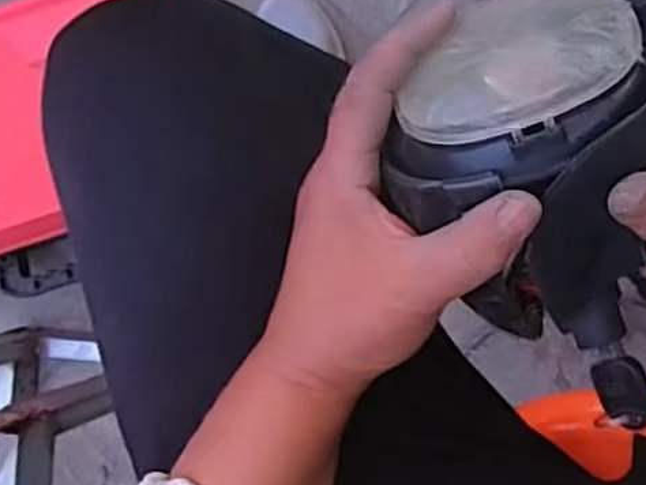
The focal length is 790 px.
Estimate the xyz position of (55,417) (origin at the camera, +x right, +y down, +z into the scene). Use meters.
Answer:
(-0.187, 0.123, 0.640)

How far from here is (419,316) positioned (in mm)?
289

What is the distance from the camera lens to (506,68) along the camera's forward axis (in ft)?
0.857

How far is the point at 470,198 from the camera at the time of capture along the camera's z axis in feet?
0.880

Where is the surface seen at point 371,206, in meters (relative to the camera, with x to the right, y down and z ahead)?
(0.019, -0.014, 0.295)

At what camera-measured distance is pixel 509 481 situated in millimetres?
397

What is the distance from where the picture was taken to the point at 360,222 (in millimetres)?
294

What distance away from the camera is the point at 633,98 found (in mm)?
249

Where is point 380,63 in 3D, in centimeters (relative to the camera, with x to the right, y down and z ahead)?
(2.2, -6.6, 28.6)

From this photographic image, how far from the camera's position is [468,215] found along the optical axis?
26.8 centimetres

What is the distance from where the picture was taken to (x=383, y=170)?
0.987 feet

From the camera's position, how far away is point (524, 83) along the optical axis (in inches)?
10.09
